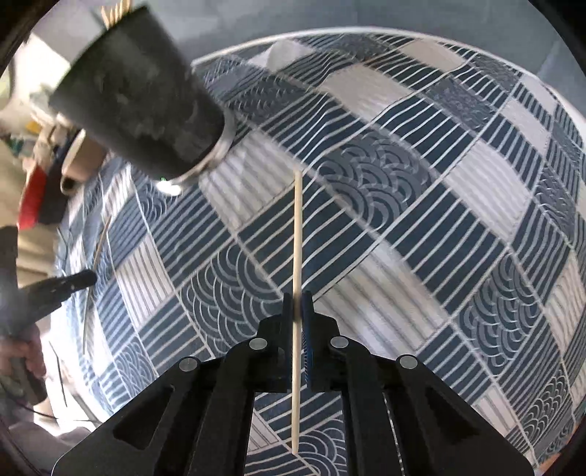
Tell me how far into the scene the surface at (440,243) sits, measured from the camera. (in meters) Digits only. 0.129
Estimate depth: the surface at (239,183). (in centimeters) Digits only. 18.0
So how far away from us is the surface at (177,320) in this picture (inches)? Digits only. 6.5
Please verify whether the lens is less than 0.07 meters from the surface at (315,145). no
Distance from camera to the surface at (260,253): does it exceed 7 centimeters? yes
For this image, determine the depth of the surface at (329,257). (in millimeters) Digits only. 147
